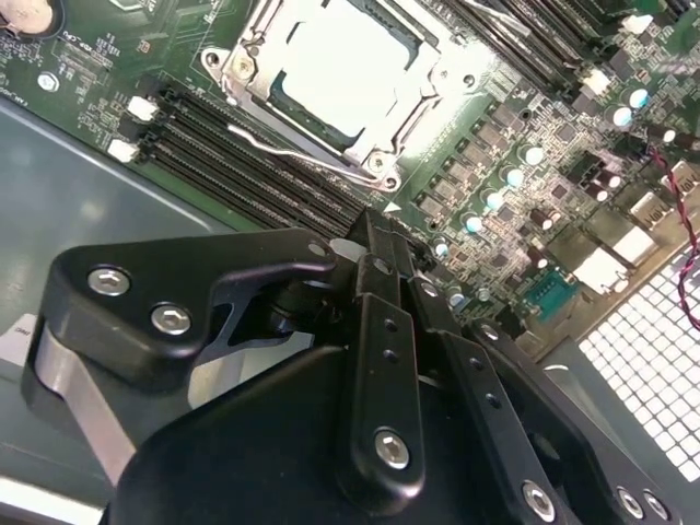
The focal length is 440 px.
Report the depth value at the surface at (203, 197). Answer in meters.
0.206
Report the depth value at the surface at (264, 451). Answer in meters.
0.061
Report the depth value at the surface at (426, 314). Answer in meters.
0.111
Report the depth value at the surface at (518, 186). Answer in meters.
0.212
